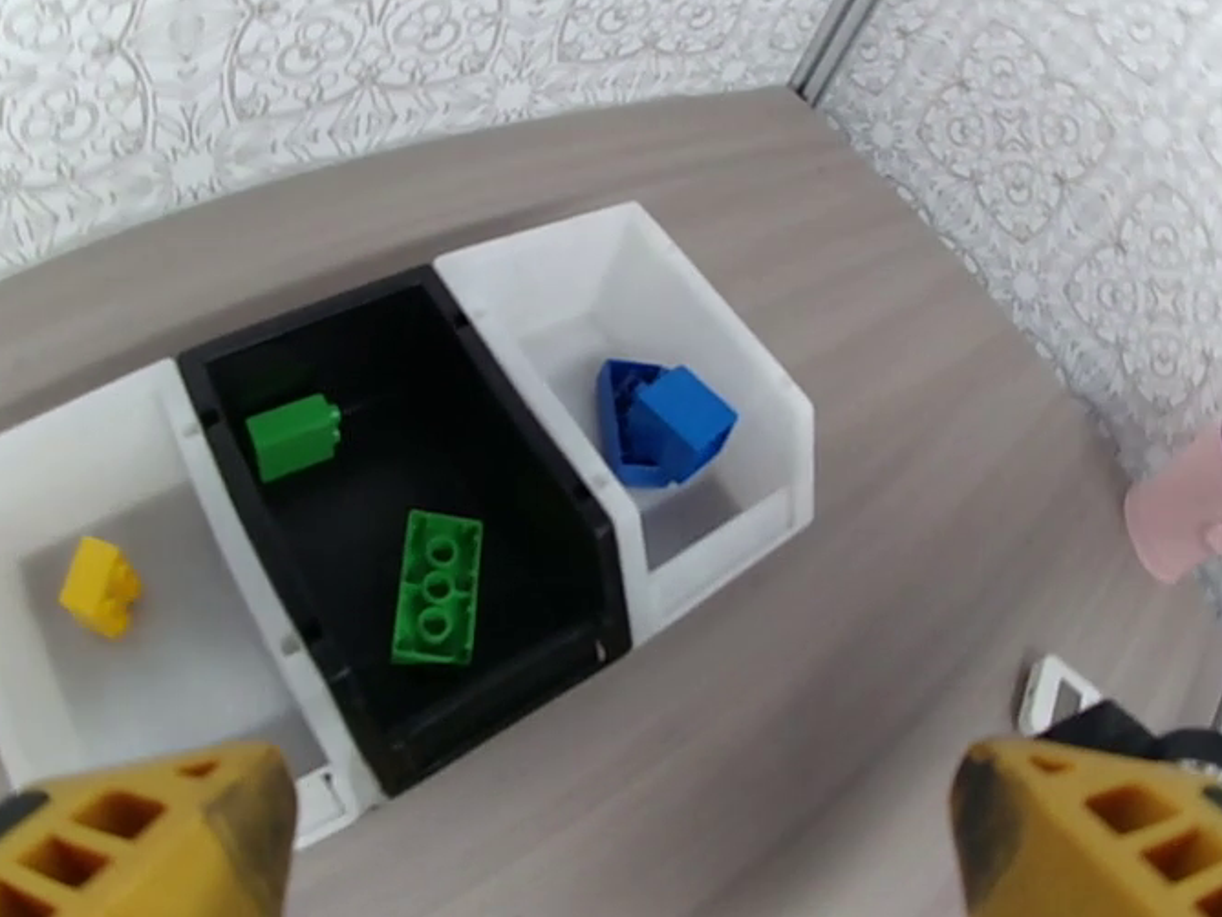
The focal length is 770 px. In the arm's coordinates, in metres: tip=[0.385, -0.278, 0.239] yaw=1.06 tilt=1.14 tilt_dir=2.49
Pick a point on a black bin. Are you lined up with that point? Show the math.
Black bin: pixel (390, 310)
Spot straight below the gripper: (437, 868)
Offset right in the image ≈ -0.051 m
Offset up in the image ≈ 0.214 m
Image right, in the arm's axes = (cos(yaw), sin(yaw)) = (cos(1.06), sin(1.06)) = (0.489, 0.872)
Image up, in the arm's axes = (-sin(yaw), cos(yaw)) = (-0.872, 0.489)
Move = offset right * image right + offset up * image up = -0.051 * (0.489, 0.872) + 0.214 * (-0.872, 0.489) = (-0.212, 0.060) m
Target = tip + move = (0.385, -0.278) + (-0.212, 0.060) = (0.173, -0.218) m
Length of the move = sqrt((-0.212)^2 + 0.060^2) = 0.220 m
Lined up (within 0.02 m)? 0.220 >= 0.02, so no
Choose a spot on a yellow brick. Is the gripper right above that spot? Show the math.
Yellow brick: pixel (97, 584)
Spot straight below the gripper: (437, 868)
Offset right in the image ≈ -0.153 m
Offset up in the image ≈ 0.082 m
Image right, in the arm's axes = (cos(yaw), sin(yaw)) = (cos(1.06), sin(1.06)) = (0.489, 0.872)
Image up, in the arm's axes = (-sin(yaw), cos(yaw)) = (-0.872, 0.489)
Move = offset right * image right + offset up * image up = -0.153 * (0.489, 0.872) + 0.082 * (-0.872, 0.489) = (-0.146, -0.093) m
Target = tip + move = (0.385, -0.278) + (-0.146, -0.093) = (0.239, -0.371) m
Length of the move = sqrt((-0.146)^2 + (-0.093)^2) = 0.173 m
Lined up (within 0.02 m)? 0.173 >= 0.02, so no
